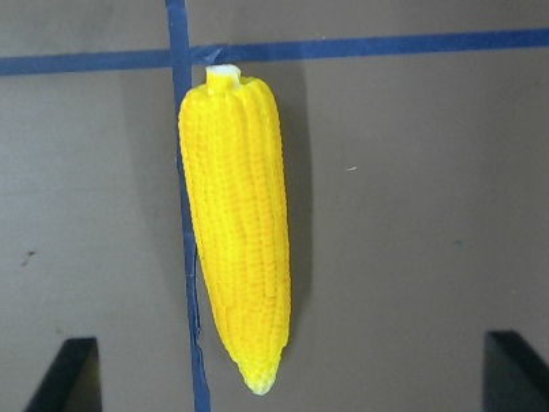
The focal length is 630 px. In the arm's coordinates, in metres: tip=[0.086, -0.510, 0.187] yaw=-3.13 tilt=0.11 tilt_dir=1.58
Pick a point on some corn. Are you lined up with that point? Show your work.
Corn: pixel (239, 230)
Going straight down, the gripper lands at: (266, 178)
Gap right in the image ≈ -0.013 m
Gap up in the image ≈ -0.025 m
Image right, in the arm's axes = (cos(yaw), sin(yaw)) = (cos(-3.13), sin(-3.13)) = (-1.000, -0.012)
Image up, in the arm's axes = (-sin(yaw), cos(yaw)) = (0.012, -1.000)
Move = gap right * image right + gap up * image up = -0.013 * (-1.000, -0.012) + (-0.025) * (0.012, -1.000) = (0.013, 0.025) m
Goal = tip + move = (0.086, -0.510) + (0.013, 0.025) = (0.099, -0.485) m
Distance to move = sqrt(0.013^2 + 0.025^2) = 0.028 m
Lined up (within 0.02 m)? 0.028 >= 0.02, so no
